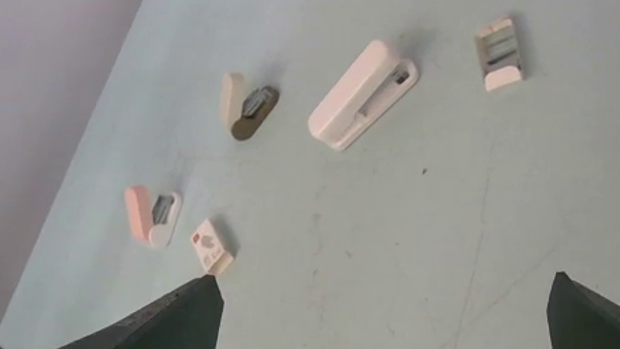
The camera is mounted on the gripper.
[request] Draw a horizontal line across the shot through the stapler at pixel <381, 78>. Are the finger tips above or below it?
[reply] Below.
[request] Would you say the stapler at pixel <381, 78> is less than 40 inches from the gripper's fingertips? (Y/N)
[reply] Y.
